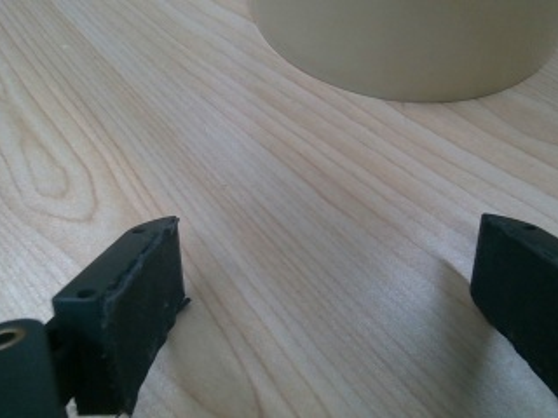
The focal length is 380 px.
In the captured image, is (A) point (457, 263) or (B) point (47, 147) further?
(B) point (47, 147)

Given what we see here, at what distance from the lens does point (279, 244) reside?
0.356ft

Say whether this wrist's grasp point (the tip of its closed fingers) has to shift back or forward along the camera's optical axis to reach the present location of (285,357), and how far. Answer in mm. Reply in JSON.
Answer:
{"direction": "back", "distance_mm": 18}

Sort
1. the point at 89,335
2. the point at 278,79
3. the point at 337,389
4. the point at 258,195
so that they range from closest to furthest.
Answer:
the point at 89,335
the point at 337,389
the point at 258,195
the point at 278,79

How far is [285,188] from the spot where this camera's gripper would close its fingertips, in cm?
1.9

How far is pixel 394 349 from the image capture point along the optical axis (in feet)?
0.306

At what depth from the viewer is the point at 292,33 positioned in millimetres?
134

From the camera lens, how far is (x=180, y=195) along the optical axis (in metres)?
0.118

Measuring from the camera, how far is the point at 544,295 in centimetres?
6.7

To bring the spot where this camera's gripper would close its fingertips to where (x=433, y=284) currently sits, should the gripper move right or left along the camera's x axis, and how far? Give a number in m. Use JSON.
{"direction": "right", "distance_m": 0.029}

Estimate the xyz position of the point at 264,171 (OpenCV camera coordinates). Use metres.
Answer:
(-0.005, -0.012, 0.121)

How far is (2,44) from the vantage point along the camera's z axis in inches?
6.10

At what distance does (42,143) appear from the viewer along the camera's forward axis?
0.425 ft

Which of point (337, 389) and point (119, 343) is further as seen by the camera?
point (337, 389)

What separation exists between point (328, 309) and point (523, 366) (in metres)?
0.049

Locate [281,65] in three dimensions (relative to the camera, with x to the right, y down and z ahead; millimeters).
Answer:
(1, -55, 145)

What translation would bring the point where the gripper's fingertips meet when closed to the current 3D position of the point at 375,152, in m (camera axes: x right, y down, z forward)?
(0.019, -0.027, 0.011)

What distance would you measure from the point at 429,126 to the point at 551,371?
0.279 feet

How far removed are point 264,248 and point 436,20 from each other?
8.1 centimetres

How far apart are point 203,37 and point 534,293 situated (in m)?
0.144

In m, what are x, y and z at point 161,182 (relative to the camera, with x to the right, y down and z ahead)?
(-0.037, -0.008, 0.120)

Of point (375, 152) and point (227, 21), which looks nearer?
point (375, 152)

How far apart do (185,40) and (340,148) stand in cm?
8.0

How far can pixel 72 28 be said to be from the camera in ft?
0.521

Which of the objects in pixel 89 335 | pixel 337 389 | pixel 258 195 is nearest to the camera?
pixel 89 335

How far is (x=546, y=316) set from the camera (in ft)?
0.217
